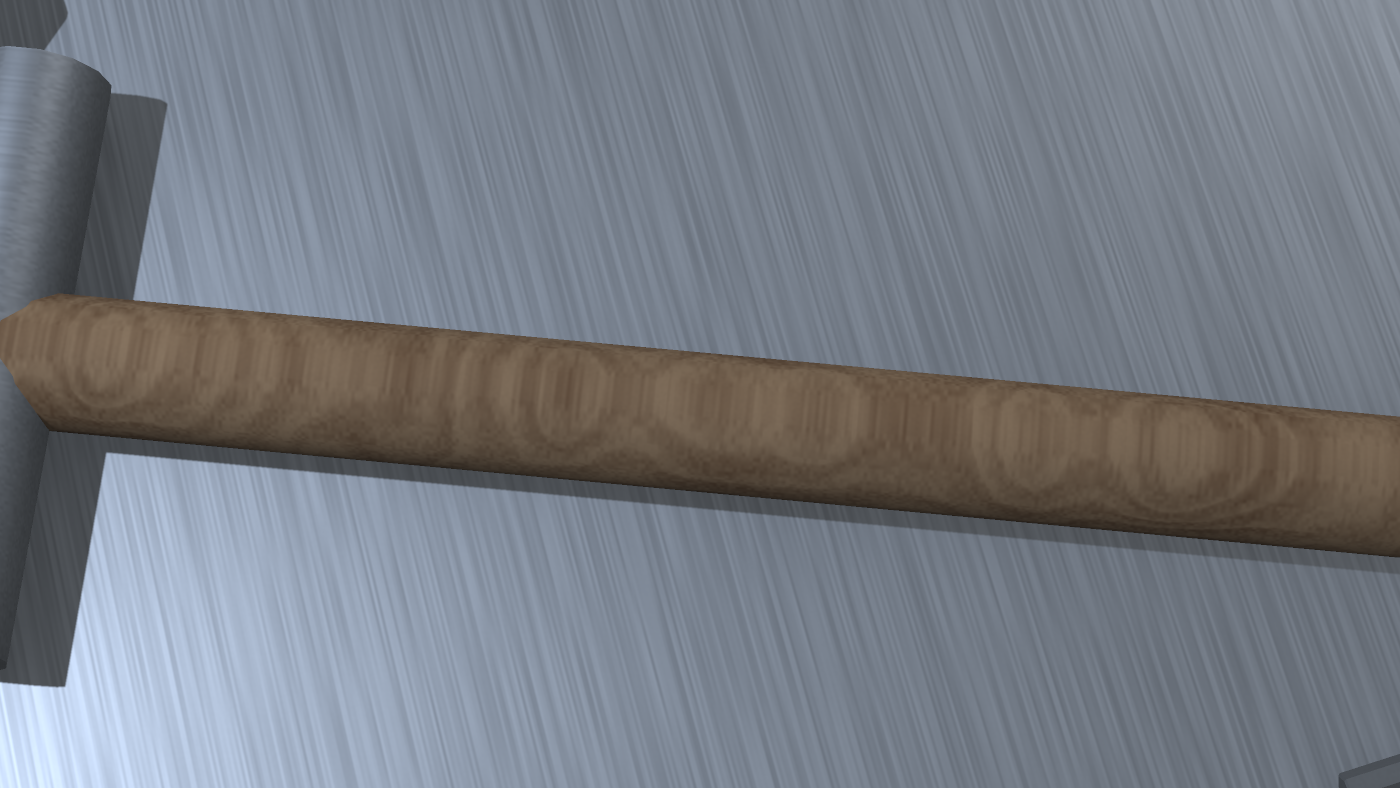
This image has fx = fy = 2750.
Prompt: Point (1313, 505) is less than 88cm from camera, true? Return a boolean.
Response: true

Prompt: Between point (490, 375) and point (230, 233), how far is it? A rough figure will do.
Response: 7cm

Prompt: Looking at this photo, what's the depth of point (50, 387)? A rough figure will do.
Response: 48cm

